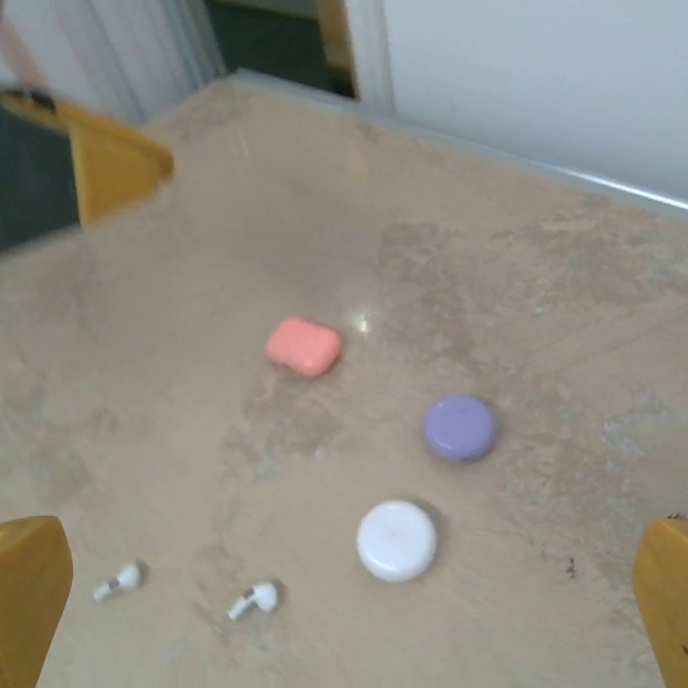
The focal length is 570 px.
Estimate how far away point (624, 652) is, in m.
0.304
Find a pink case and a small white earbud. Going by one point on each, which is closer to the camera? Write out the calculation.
Pink case: pixel (300, 344), depth ≈ 45.9 cm
Small white earbud: pixel (265, 595), depth ≈ 34.9 cm
Comparison: 34.9 < 45.9
Answer: small white earbud
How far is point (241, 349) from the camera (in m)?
0.494
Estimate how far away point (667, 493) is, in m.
0.353
